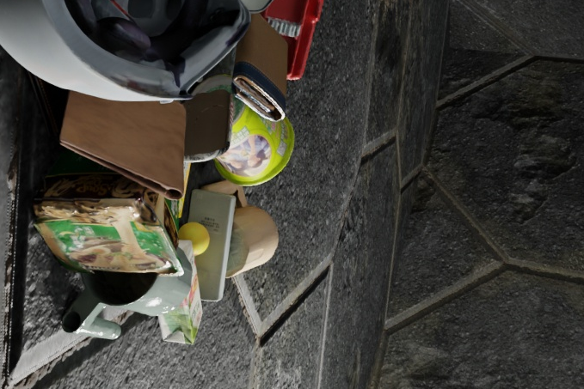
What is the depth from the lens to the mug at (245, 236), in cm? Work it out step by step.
Edges: (222, 180), (248, 271)
Real size parallel to the image plane ≈ 12.4 cm
Size in pixels = sqrt((248 - 222)^2 + (271 - 180)^2) = 95 px
Focal length ≈ 790 px
Depth = focal length * real size / size in pixels = 790 * 12.4 / 95 = 103.1 cm
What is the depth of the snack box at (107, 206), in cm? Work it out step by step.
Edges: (33, 202), (181, 269)
Real size parallel to the image plane ≈ 14.7 cm
Size in pixels = sqrt((181 - 33)^2 + (269 - 202)^2) = 162 px
Depth = focal length * real size / size in pixels = 790 * 14.7 / 162 = 71.7 cm
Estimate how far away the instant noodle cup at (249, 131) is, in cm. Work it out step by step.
Edges: (228, 79), (229, 181)
Real size parallel to the image plane ≈ 12.5 cm
Size in pixels = sqrt((229 - 228)^2 + (181 - 79)^2) = 102 px
Depth = focal length * real size / size in pixels = 790 * 12.5 / 102 = 96.8 cm
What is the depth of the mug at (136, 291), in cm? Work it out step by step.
Edges: (63, 315), (194, 274)
Real size parallel to the image plane ≈ 13.6 cm
Size in pixels = sqrt((194 - 63)^2 + (315 - 274)^2) = 137 px
Depth = focal length * real size / size in pixels = 790 * 13.6 / 137 = 78.4 cm
